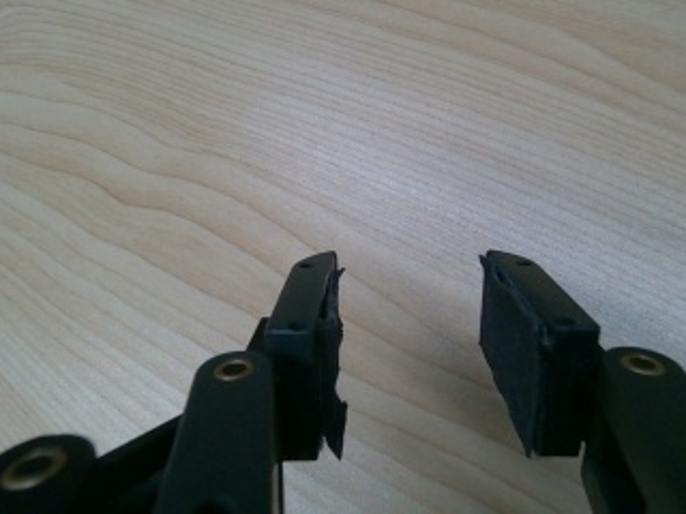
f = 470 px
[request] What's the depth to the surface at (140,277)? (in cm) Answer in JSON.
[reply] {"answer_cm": 16.3}
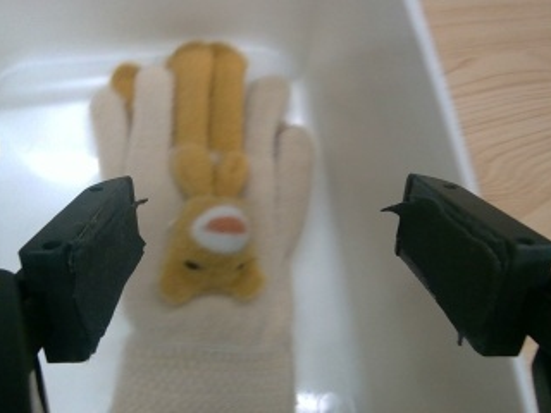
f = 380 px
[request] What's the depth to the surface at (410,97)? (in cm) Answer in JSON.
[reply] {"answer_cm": 24.3}
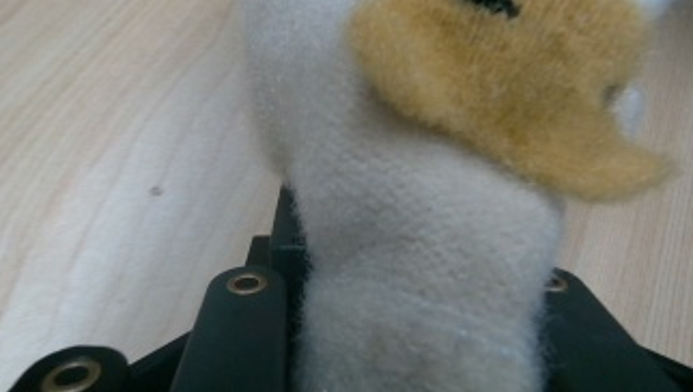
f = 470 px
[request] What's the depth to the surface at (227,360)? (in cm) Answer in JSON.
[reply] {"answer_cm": 6.1}
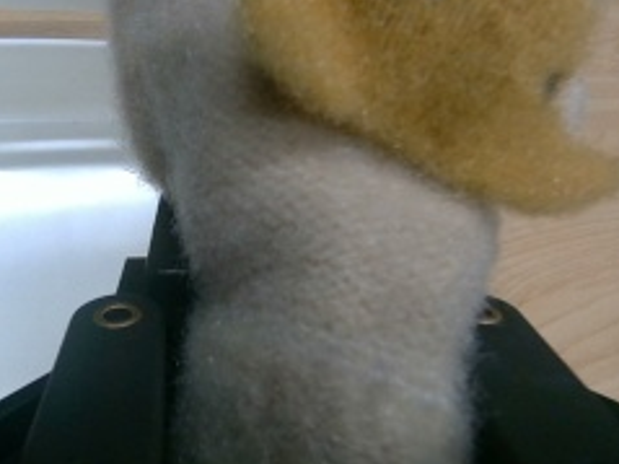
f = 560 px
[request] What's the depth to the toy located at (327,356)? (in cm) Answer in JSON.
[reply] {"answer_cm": 6.3}
